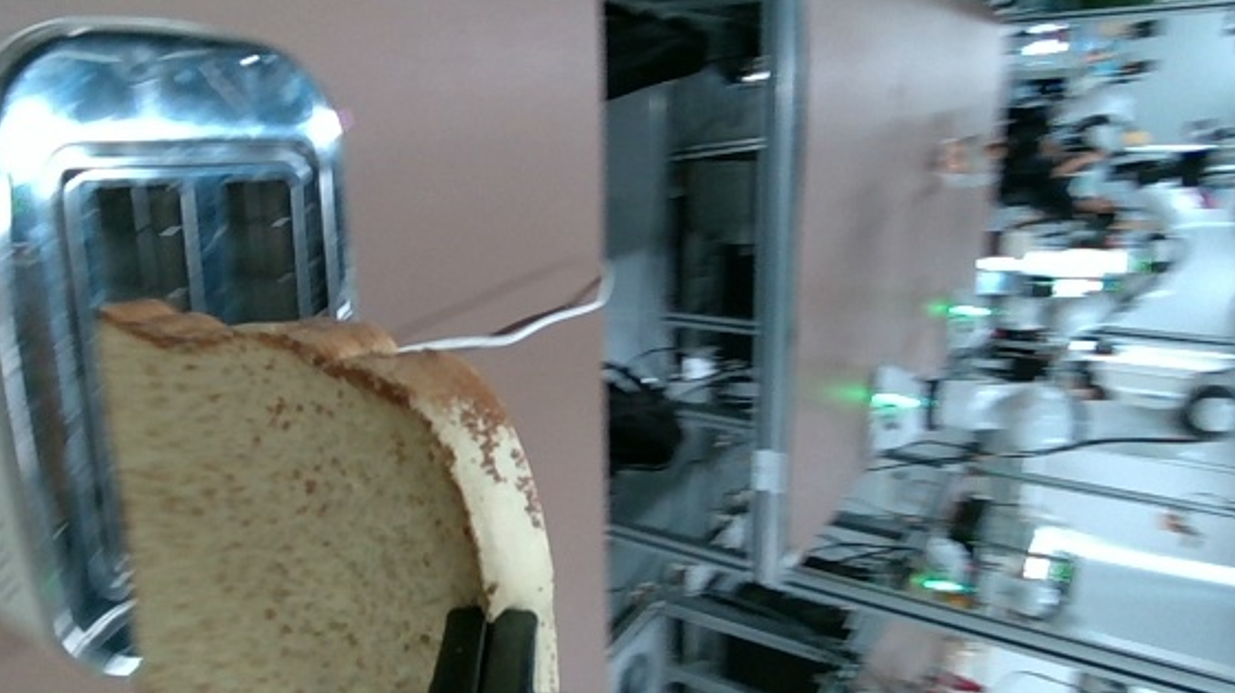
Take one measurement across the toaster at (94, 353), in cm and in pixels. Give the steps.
Real size ≈ 22.9 cm
Endpoints: (94, 20), (94, 665)
Size in pixels = 665 - 20 = 645 px
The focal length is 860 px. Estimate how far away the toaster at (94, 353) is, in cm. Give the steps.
Distance from the camera = focal length × real size / size in pixels = 860 × 22.9 / 645 = 30.5 cm
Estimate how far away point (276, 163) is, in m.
0.352
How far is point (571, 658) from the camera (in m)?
0.961
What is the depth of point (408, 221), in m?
0.672
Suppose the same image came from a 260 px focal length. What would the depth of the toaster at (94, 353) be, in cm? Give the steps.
Distance from the camera = focal length × real size / size in pixels = 260 × 22.9 / 645 = 9.2 cm
